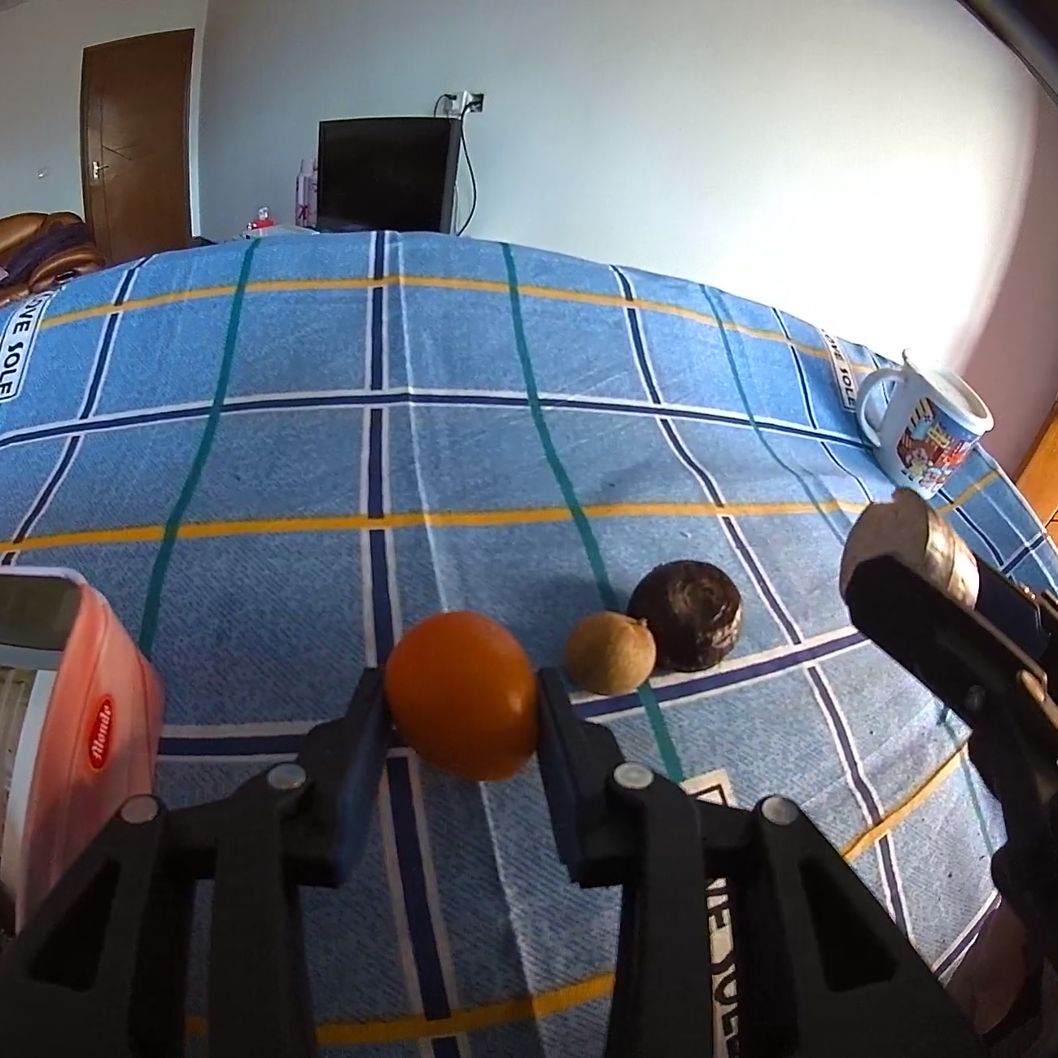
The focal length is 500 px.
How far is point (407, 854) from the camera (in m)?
0.105
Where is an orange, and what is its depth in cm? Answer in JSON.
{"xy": [458, 677], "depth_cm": 10.0}
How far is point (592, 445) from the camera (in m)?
0.230
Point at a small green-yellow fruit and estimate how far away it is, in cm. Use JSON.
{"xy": [612, 648], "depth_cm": 13.0}
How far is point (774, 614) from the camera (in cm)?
17.2
